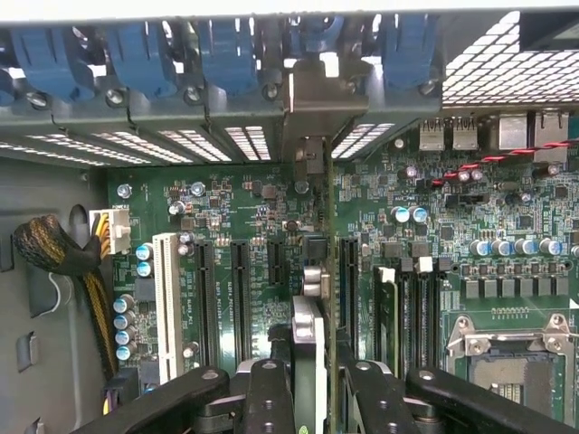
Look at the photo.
What distance is pixel (224, 247) from the camera at (cm)?
~20.4 cm
What's the depth of the CPU socket at pixel (507, 361) in this frame (cm)?
~20.7 cm
what's the real distance pixel (533, 369) to the CPU socket at pixel (507, 361)
Report lengths in cm.
~1.6 cm
how far between pixel (132, 347) and the blue retaining clips at pixel (227, 53)
Report lengths in cm.
~18.2 cm
For this image, is the blue retaining clips at pixel (227, 53) less than 10 cm away from the camera? (yes/no)
yes
Depth reading at pixel (396, 120) (cm)?
~10.5 cm
distance from camera to pixel (108, 64) (cm)?
~8.9 cm
Estimate how far pixel (25, 391) lies from pixel (308, 115) in the physical scene. Report lengths in cm.
~15.9 cm
